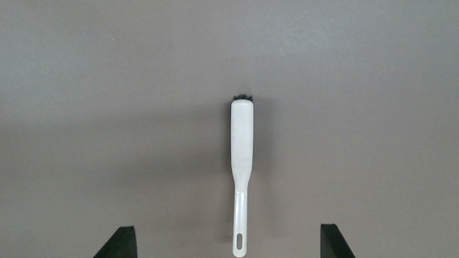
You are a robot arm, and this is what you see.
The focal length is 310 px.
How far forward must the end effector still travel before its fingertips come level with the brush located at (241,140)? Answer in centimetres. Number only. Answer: 38.3
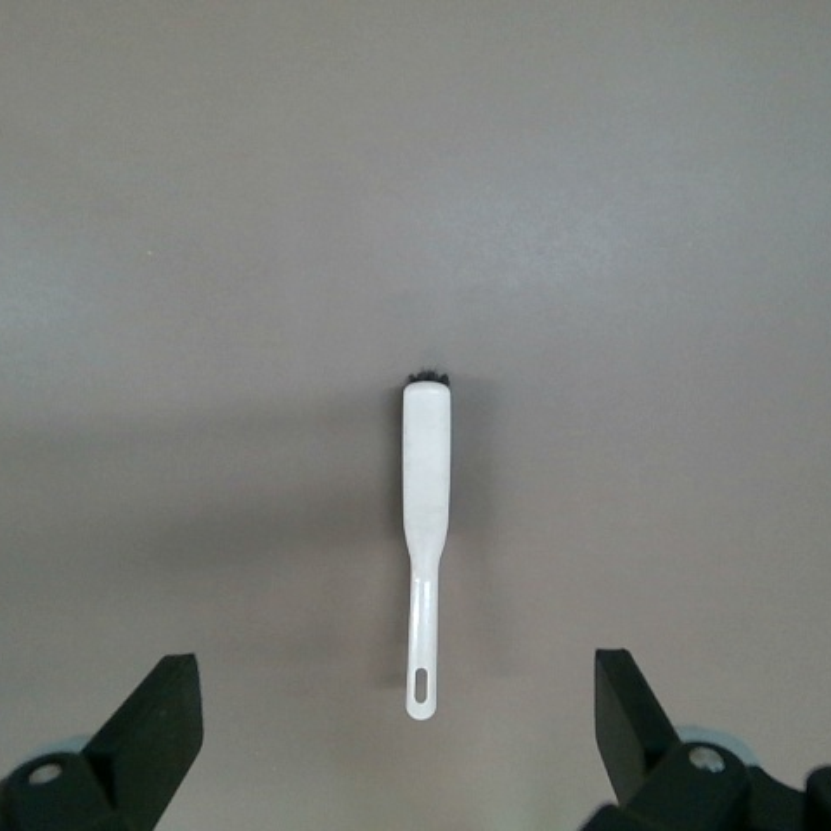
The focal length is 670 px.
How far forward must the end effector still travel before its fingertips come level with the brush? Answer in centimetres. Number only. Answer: 38.6
